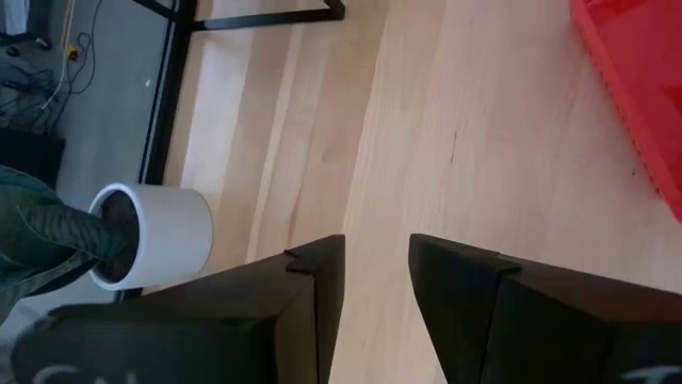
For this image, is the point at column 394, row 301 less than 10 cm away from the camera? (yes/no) No.
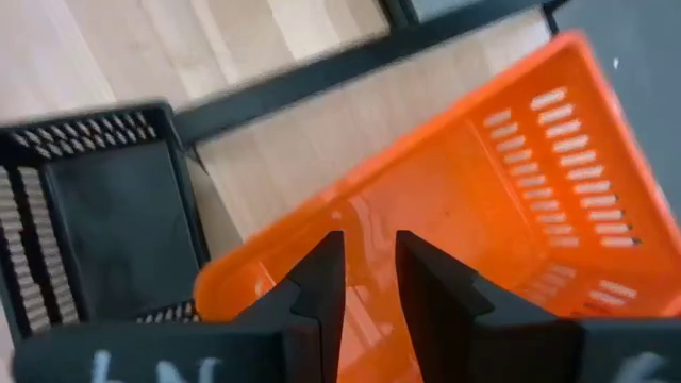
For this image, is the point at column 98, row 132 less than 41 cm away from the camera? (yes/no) Yes.
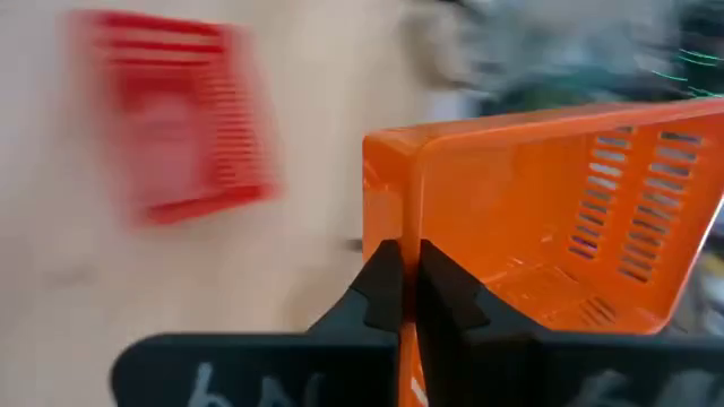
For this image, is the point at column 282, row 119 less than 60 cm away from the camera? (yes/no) Yes.
